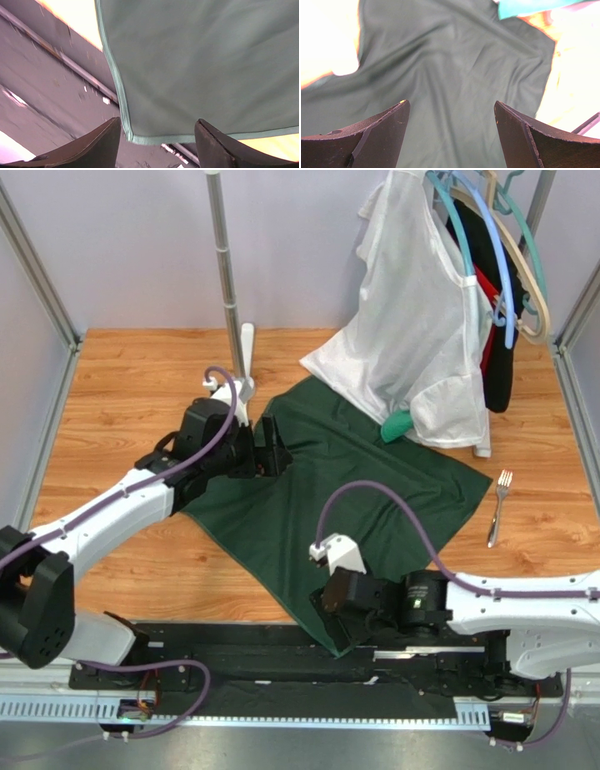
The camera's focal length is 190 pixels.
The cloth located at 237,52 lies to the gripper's right.
